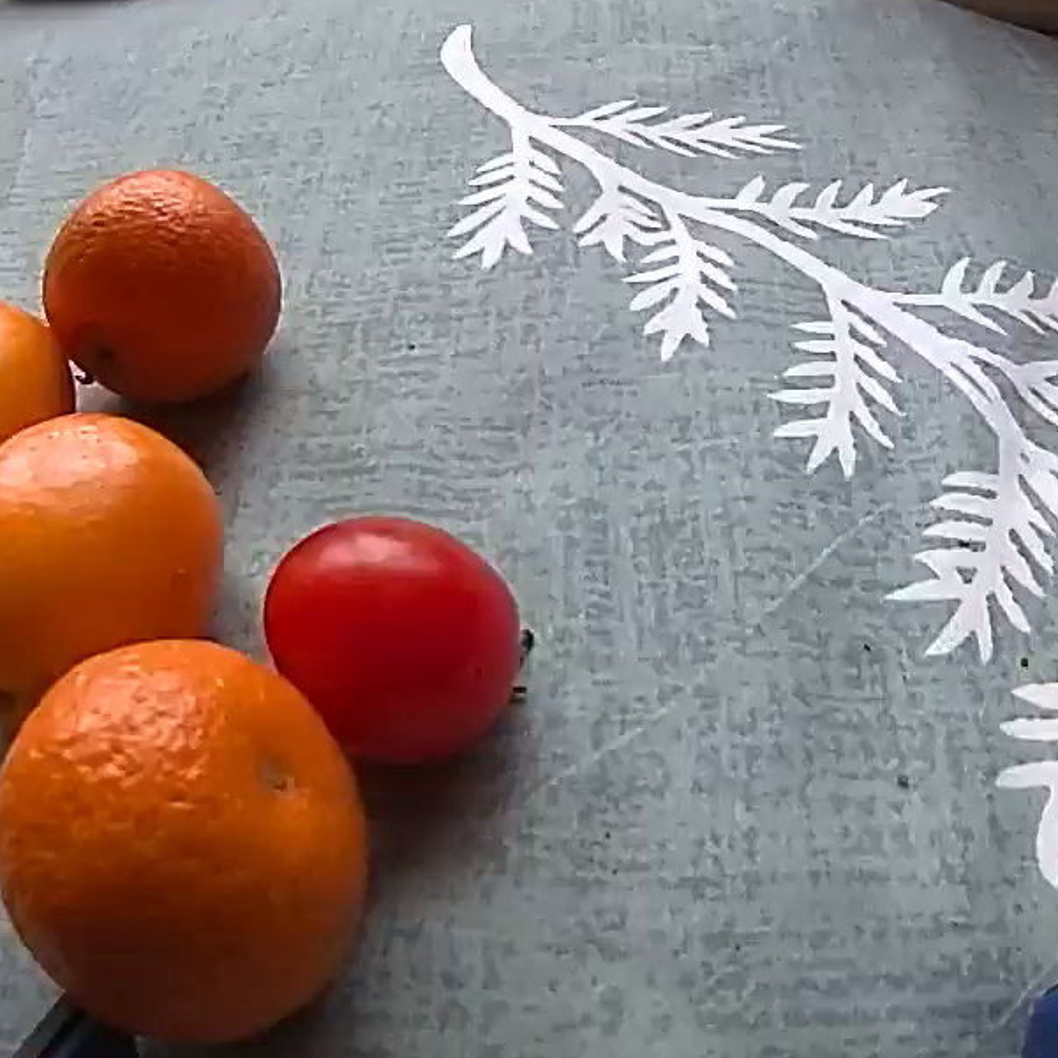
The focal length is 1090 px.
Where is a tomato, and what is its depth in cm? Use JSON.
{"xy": [390, 625], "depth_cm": 11.2}
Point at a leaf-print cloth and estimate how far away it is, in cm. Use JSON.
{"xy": [919, 409], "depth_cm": 16.1}
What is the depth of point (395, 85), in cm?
22.4
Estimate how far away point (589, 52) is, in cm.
23.2
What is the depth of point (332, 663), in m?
0.111
